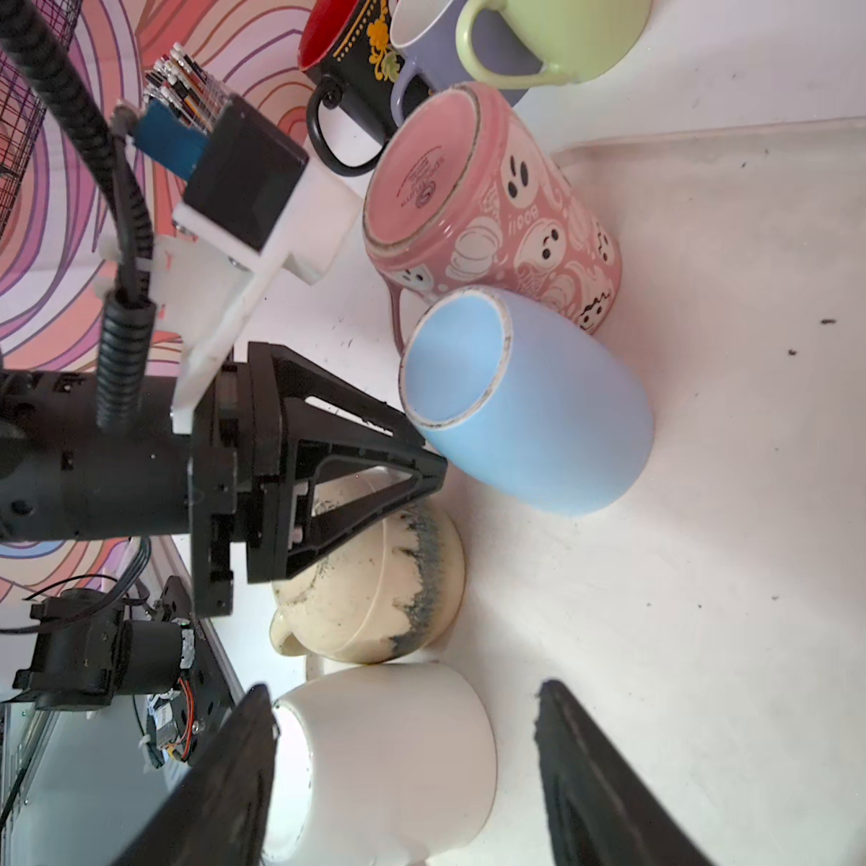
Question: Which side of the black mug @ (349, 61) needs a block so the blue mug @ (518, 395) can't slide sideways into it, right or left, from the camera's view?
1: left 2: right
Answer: 2

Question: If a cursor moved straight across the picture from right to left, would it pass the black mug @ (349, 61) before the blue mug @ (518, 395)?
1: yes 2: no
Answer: 2

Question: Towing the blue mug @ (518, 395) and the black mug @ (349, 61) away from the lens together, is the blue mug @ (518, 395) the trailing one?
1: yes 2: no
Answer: 1

